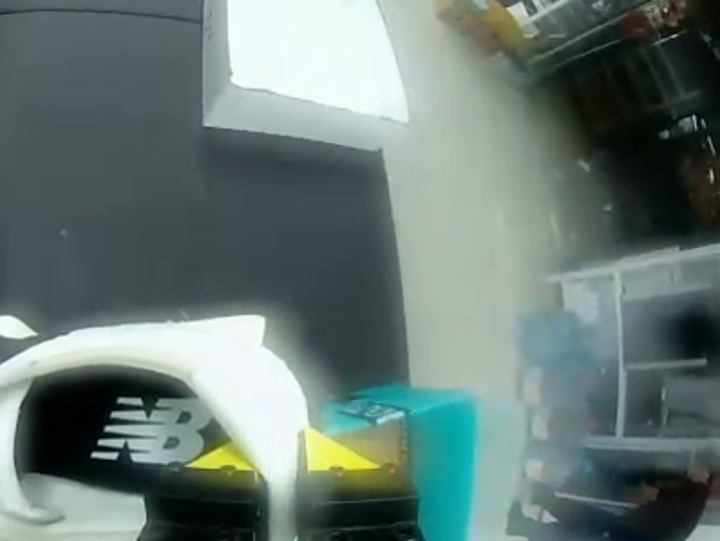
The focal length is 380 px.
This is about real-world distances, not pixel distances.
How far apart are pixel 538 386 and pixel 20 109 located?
254.4 cm

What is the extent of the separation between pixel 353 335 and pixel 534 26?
10.702 feet

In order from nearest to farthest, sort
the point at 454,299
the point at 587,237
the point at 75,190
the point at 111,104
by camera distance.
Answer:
the point at 75,190 → the point at 111,104 → the point at 454,299 → the point at 587,237

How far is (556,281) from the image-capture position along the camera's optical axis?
2.596 meters

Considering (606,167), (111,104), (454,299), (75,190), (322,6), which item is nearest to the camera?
(75,190)

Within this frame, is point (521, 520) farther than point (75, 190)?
Yes

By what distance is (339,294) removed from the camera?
0.534m

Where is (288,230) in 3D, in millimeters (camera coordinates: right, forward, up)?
(-95, 504, 54)

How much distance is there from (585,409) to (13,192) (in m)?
2.619

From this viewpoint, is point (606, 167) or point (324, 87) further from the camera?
point (606, 167)

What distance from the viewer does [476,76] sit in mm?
2612

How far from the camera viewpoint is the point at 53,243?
12.63 inches

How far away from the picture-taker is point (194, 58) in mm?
462

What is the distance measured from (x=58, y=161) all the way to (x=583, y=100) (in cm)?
460.6

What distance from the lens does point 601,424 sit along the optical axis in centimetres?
202.2

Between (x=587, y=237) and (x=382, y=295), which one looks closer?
(x=382, y=295)

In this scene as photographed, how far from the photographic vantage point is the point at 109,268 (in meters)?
0.358

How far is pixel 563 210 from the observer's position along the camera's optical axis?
3033mm

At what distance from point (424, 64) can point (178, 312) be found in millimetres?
2389

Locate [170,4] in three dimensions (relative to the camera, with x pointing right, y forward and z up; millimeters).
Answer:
(-277, 451, 440)

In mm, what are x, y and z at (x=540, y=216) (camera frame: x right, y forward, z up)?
(1400, 2699, 421)

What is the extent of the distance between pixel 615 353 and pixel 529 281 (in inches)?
38.91

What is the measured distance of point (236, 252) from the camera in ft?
1.489
